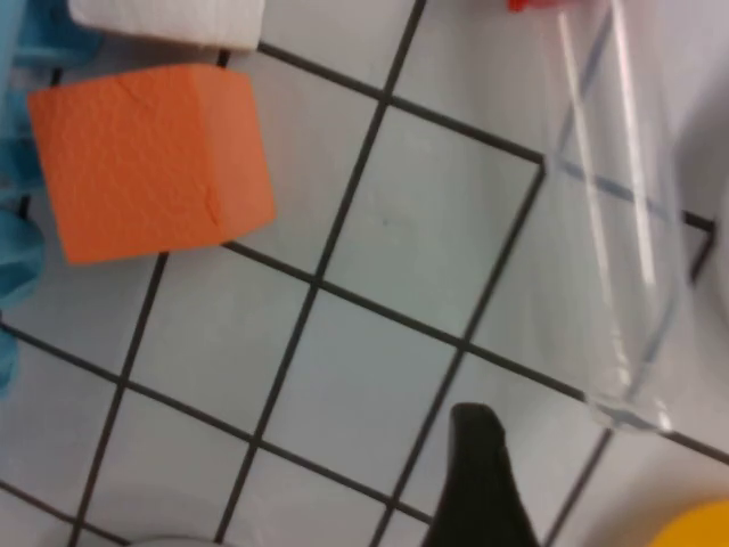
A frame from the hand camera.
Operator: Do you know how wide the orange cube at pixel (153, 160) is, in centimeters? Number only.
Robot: 3.6
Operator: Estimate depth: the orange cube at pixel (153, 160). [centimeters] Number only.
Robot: 14.2
